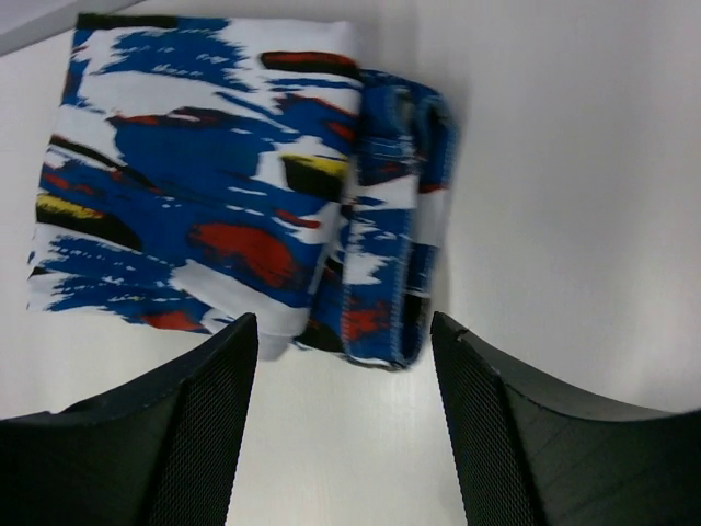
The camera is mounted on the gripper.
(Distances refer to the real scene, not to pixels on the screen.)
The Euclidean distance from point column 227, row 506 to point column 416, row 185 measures 7 inches.
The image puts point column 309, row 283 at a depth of 10 inches.
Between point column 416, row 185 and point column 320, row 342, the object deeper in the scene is point column 320, row 342.
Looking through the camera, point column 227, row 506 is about 4 inches away.
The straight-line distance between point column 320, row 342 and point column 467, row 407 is 7 inches.
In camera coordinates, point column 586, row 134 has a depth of 9 inches.
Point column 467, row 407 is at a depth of 4 inches.
